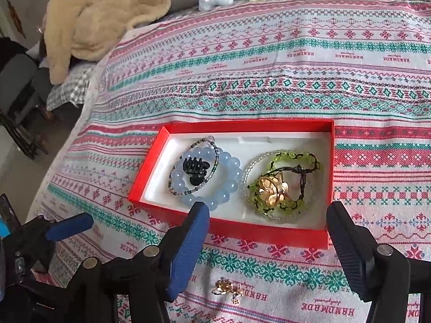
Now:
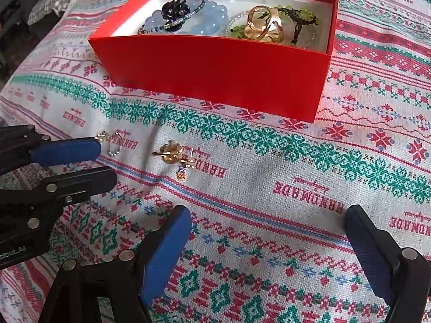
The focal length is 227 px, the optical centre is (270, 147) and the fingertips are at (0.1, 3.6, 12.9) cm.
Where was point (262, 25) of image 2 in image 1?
[272, 186]
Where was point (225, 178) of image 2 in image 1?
[267, 301]
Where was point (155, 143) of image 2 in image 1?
[210, 280]
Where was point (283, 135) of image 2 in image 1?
[304, 270]
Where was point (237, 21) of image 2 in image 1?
[251, 173]
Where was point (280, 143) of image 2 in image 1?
[302, 277]
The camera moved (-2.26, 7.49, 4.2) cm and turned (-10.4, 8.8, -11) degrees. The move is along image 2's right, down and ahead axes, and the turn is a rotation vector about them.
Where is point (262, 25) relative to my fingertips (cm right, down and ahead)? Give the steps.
Match in image 1: (272, 186)
Lens distortion: too large to triangulate
Estimated depth ≈ 13.5 cm
Right of the camera ≈ -0.5 cm
Down from the camera ≈ -8.2 cm
From the fingertips = (right, down, depth) - fingertips = (-0.5, -8.2, 13.5) - (0.1, 3.6, 12.9) = (-0.6, -11.8, 0.6) cm
Is that point where the fingertips would close? no
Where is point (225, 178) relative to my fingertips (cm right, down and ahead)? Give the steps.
Match in image 1: (267, 301)
Lens distortion: too large to triangulate
Estimated depth ≈ 13.1 cm
Right of the camera = (x - centre x) × depth / focal length = (225 - 270) × 13.1 / 227 = -2.6 cm
Down from the camera = (y - centre y) × depth / focal length = (178 - 147) × 13.1 / 227 = 1.8 cm
From the fingertips = (right, down, depth) - fingertips = (-2.6, 1.8, 13.1) - (0.1, 3.6, 12.9) = (-2.7, -1.8, 0.2) cm
Is that point where the fingertips would close? maybe
